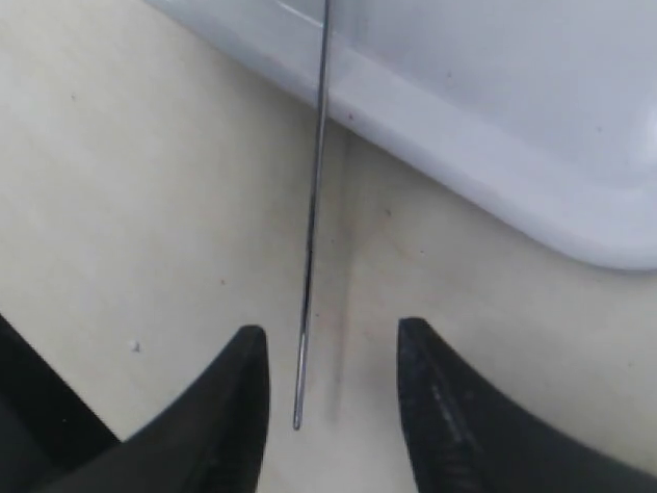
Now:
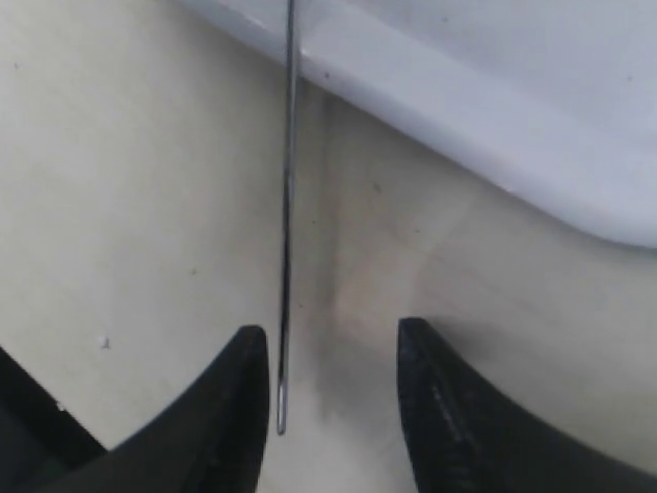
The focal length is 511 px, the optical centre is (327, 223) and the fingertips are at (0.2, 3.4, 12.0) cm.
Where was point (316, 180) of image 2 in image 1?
[335, 204]
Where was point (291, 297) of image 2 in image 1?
[309, 307]
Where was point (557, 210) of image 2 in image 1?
[541, 235]
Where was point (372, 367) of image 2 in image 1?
[380, 373]
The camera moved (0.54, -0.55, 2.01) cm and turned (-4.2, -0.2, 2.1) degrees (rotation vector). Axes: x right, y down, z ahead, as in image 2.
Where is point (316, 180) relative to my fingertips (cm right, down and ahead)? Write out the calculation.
Match in image 1: (335, 204)
Lens distortion: small
Without the rotation = (335, 204) rotated by (4.2, 0.2, -2.1) degrees = (335, 166)
Parallax in x = 335 - 316 = 19 px
Pixels from centre = 335 - 327 = 8 px
Depth = (focal length * move right - pixels from centre * move ahead) / parallax = (511 * 0.54 - 8 * 2.01) / 19 = (275.94 - 16.08) / 19 = 259.86 / 19 = 13.7 cm
Right of the camera = (x - centre x) * depth / focal length = (316 - 327) * 13.7 / 511 = -0.3 cm
Down from the camera = (y - centre y) * depth / focal length = (180 - 223) * 13.7 / 511 = -1.2 cm
Offset = (right, down, depth) - fingertips = (-0.3, -1.2, 13.7) - (0.2, 3.4, 12.0) = (-0.5, -4.6, 1.7) cm
Between the fingers? no
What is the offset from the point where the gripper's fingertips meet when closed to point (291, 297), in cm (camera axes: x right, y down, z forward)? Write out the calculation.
Match in image 1: (309, 307)
Lens distortion: small
Without the rotation = (309, 307) rotated by (4.2, 0.2, -2.1) degrees = (313, 269)
Parallax in y = 269 - 297 = -28 px
Pixels from centre = 269 - 223 = 46 px
Depth = (focal length * move down - pixels from centre * move ahead) / parallax = (511 * (-0.55) - 46 * 2.01) / (-28) = (-281.05 - 92.46) / (-28) = -373.51 / (-28) = 13.3 cm
Right of the camera = (x - centre x) * depth / focal length = (291 - 327) * 13.3 / 511 = -0.9 cm
Down from the camera = (y - centre y) * depth / focal length = (297 - 223) * 13.3 / 511 = 1.9 cm
Offset = (right, down, depth) - fingertips = (-0.9, 1.9, 13.3) - (0.2, 3.4, 12.0) = (-1.1, -1.5, 1.3) cm
Between the fingers? no
